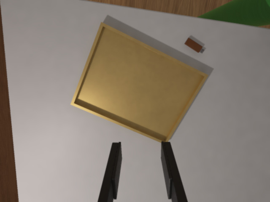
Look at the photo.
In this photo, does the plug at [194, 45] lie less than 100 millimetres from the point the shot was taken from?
No
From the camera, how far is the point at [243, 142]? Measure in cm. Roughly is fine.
40 centimetres
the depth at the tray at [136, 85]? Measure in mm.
360 millimetres
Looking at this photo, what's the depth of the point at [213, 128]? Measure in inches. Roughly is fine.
15 inches
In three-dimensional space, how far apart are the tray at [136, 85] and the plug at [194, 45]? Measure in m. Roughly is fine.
0.14 metres
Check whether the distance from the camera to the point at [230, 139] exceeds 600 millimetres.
No
